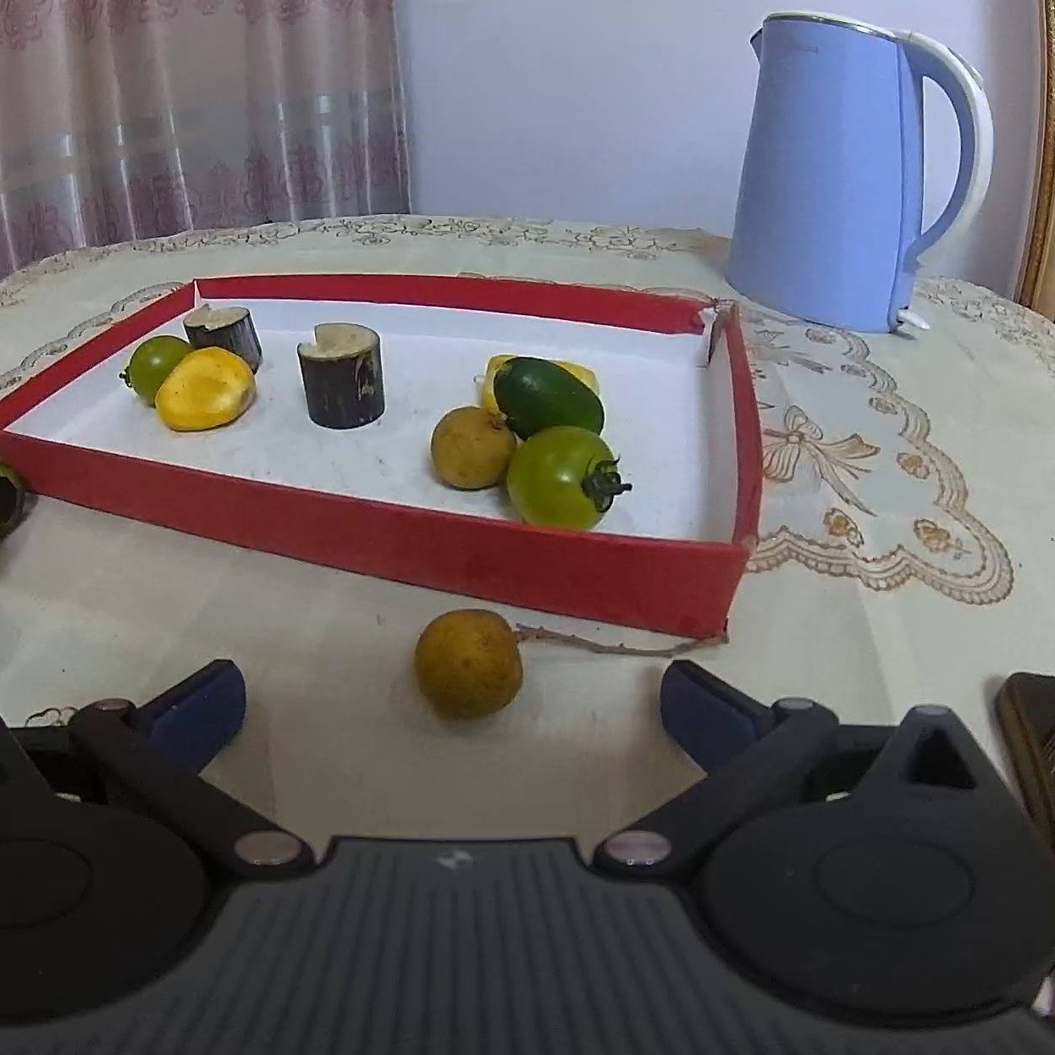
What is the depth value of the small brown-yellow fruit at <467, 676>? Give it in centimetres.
14.1 centimetres.

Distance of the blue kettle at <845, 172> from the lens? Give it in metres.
Roughly 0.323 metres from the viewpoint.

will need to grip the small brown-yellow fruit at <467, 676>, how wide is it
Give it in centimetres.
I'd say 2.6 centimetres.

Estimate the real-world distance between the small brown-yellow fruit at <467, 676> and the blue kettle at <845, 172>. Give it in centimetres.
42.0 centimetres

